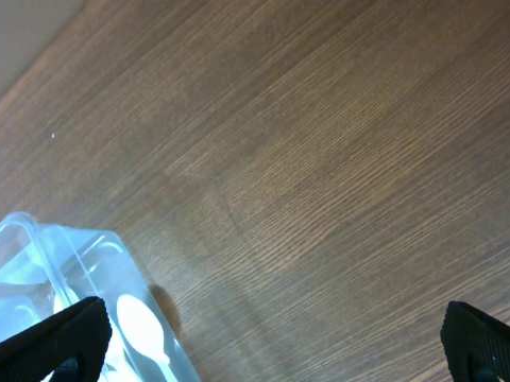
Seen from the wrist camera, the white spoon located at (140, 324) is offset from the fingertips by 12.2 cm to the left.
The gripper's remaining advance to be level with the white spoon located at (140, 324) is 15.8 cm.
